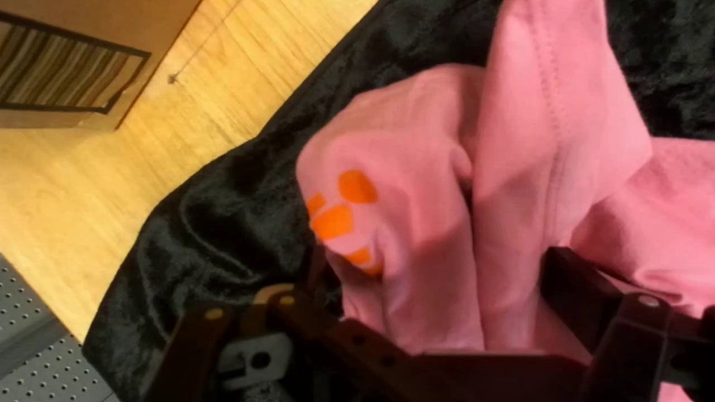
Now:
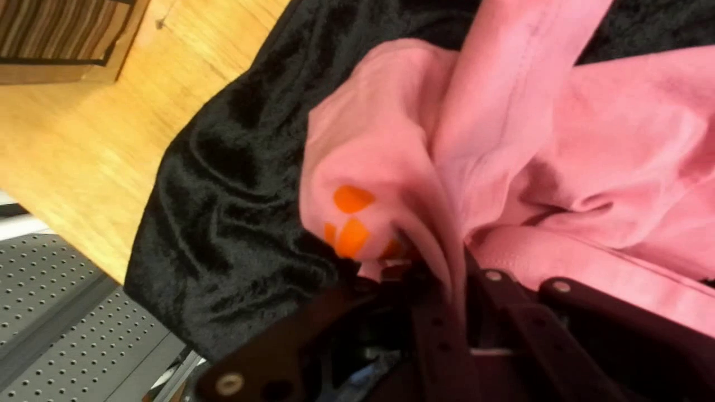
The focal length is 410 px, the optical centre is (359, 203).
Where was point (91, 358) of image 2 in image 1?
[51, 393]
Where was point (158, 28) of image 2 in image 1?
[170, 82]
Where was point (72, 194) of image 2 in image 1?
[47, 238]
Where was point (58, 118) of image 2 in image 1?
[50, 158]
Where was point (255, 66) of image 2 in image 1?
[262, 135]
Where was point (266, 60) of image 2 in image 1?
[274, 131]
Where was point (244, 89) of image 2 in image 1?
[246, 156]
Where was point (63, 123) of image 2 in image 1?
[53, 164]
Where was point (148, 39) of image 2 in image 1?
[158, 92]
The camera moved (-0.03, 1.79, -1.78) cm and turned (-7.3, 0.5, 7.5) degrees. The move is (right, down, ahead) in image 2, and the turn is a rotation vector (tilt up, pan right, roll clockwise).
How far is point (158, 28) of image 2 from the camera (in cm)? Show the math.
Match in image 1: (170, 82)
Lens distortion: small
Without the rotation = (170, 82) rotated by (7.3, -0.5, -7.5) degrees = (139, 50)
Shift in y = 50 - 28 = 22 px
Pixels from centre = 50 - 203 = -153 px
Depth = (focal length * move down - pixels from centre * move ahead) / shift = (410 * 1.79 - (-153) * (-1.78)) / 22 = (733.9 - 272.34) / 22 = 461.56 / 22 = 21.0 cm
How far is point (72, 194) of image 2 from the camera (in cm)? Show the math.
Match in image 1: (47, 238)
Lens distortion: small
Without the rotation = (47, 238) rotated by (7.3, -0.5, -7.5) degrees = (48, 226)
Shift in y = 226 - 194 = 32 px
Pixels from centre = 226 - 203 = 23 px
Depth = (focal length * move down - pixels from centre * move ahead) / shift = (410 * 1.79 - 23 * (-1.78)) / 32 = (733.9 - (-40.94)) / 32 = 774.84 / 32 = 24.2 cm
